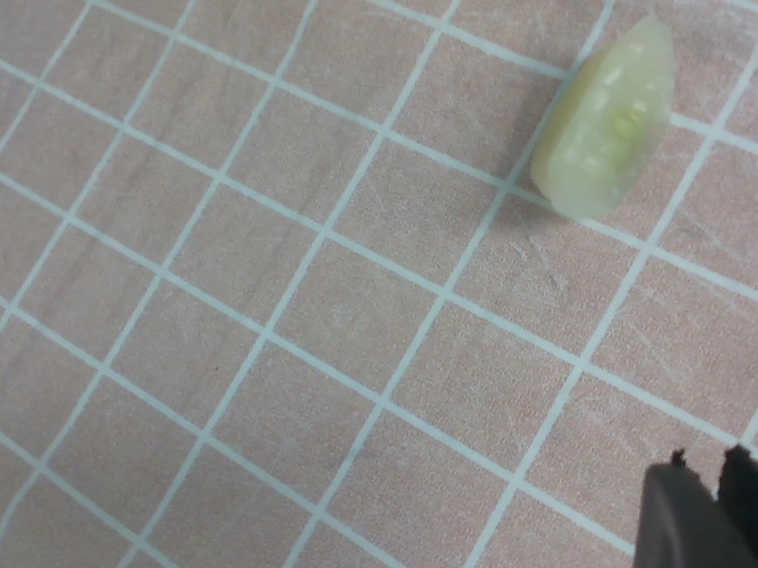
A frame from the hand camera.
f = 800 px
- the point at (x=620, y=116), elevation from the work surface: 1.8 cm.
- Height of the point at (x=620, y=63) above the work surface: 2.5 cm.
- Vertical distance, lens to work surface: 24.1 cm.
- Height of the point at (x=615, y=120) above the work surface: 1.8 cm.
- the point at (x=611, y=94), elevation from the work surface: 2.3 cm.
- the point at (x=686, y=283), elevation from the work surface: 0.0 cm.
